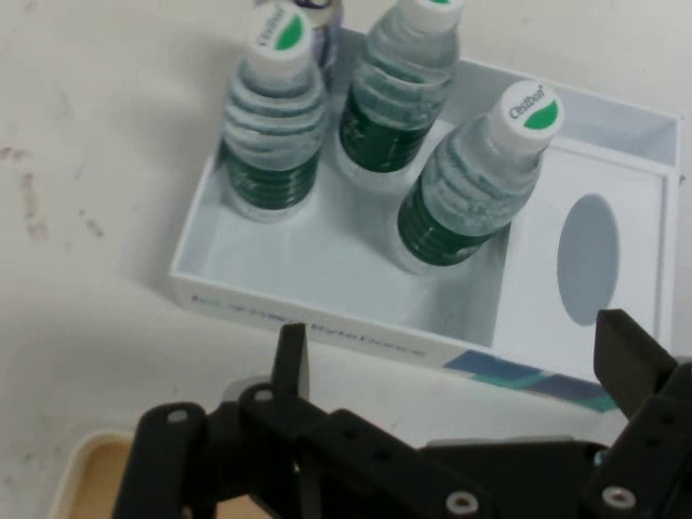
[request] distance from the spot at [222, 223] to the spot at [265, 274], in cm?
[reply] 4.7
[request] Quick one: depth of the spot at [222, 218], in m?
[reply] 0.455
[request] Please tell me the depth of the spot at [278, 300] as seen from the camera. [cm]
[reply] 36.6
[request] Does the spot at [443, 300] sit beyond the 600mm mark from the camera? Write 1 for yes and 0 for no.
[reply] 0
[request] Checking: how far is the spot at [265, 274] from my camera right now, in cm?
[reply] 44.8
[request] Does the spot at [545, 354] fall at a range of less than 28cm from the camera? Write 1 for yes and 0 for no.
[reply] 0
